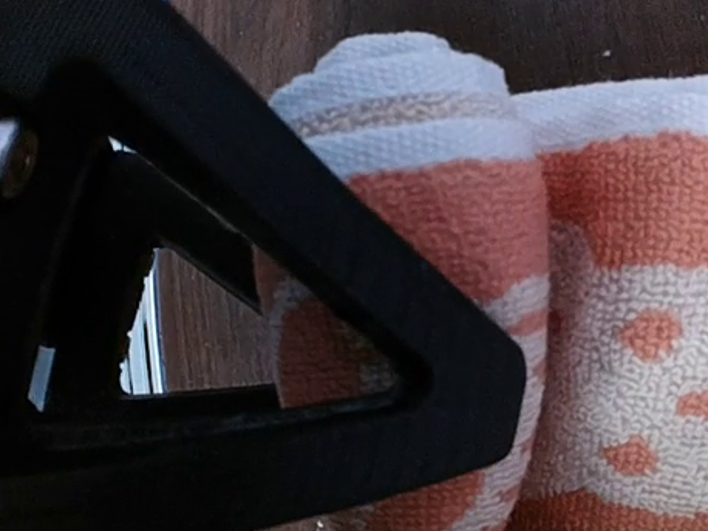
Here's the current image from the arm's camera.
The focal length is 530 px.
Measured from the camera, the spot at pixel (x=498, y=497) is 0.071 meters away.
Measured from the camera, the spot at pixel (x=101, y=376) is 0.095 meters away.
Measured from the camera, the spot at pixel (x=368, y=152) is 0.067 meters away.
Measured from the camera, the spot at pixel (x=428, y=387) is 0.060 meters away.
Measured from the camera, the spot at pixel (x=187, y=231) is 0.102 meters away.
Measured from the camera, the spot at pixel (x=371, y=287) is 0.056 meters away.
